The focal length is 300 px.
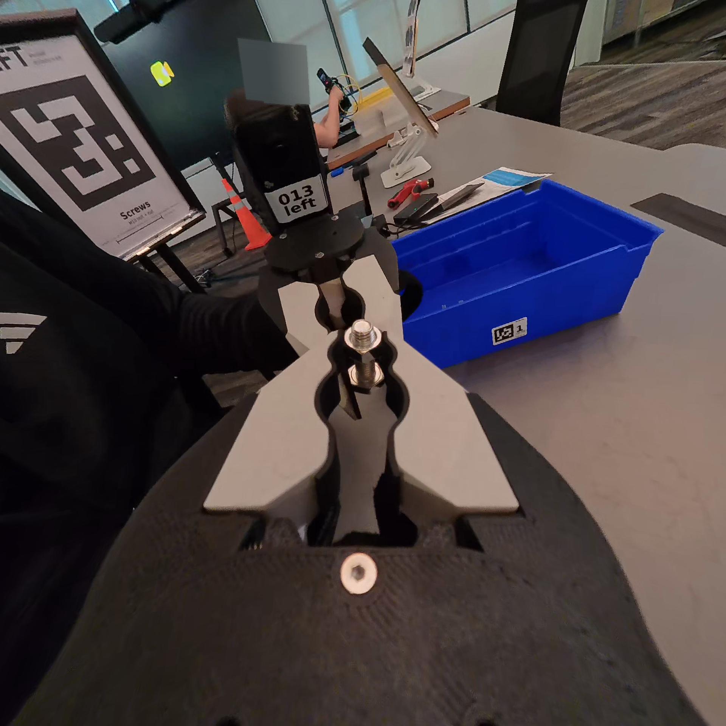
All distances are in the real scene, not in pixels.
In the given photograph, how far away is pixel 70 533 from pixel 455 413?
269 millimetres

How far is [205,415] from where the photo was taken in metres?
0.393

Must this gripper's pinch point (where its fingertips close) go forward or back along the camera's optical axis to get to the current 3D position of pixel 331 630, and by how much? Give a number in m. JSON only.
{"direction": "back", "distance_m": 0.109}

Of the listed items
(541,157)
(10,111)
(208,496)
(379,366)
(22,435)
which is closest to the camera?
(208,496)

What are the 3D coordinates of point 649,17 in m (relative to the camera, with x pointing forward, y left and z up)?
(3.206, -3.019, 3.635)

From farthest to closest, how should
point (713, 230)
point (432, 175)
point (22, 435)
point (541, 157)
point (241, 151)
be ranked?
point (432, 175) → point (541, 157) → point (713, 230) → point (22, 435) → point (241, 151)

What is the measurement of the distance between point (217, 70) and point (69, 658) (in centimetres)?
395.0

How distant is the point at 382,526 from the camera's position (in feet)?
0.966

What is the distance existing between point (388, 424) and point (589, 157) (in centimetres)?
76.1

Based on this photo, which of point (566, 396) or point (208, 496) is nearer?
point (208, 496)

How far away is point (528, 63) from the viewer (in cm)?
122.7

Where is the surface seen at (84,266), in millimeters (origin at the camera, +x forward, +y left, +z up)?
(304, 278, 96)

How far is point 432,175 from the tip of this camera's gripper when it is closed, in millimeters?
1048

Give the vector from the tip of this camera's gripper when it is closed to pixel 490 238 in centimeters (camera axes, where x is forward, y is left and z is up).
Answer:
(32.7, -20.0, 18.2)

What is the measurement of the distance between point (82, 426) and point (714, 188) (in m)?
0.821

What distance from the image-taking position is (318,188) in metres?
0.208

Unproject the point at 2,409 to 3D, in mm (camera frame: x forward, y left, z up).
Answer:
(196, 232, -30)

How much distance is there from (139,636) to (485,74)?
553.2 cm

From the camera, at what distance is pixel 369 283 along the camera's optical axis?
185 millimetres

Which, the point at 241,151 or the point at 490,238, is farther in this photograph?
the point at 490,238

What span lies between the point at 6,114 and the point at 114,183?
130 millimetres

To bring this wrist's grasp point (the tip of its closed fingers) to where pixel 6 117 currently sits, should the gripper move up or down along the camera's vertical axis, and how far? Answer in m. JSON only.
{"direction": "up", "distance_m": 0.334}

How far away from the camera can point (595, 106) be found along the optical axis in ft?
8.759

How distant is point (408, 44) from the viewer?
1.760 meters

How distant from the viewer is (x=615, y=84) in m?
2.857

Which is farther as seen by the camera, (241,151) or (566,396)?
(566,396)

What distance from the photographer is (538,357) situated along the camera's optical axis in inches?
14.26
